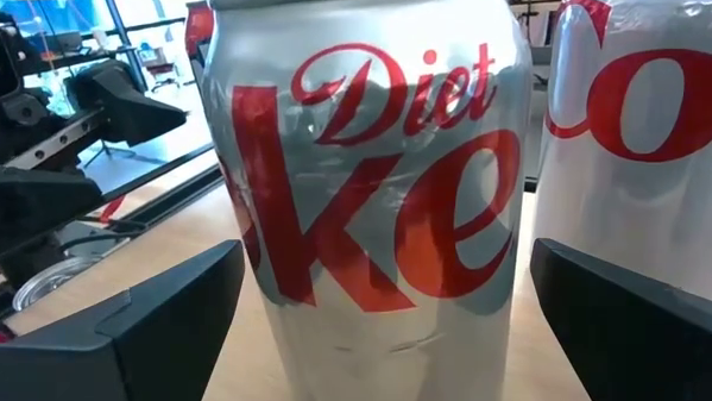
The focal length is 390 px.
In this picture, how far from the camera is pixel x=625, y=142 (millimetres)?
109 mm.

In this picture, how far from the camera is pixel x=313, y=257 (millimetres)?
67 mm.

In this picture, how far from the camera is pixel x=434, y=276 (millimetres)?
69 mm.

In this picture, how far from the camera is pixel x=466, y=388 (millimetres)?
88 mm.

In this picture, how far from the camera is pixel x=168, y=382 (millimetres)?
73 mm.

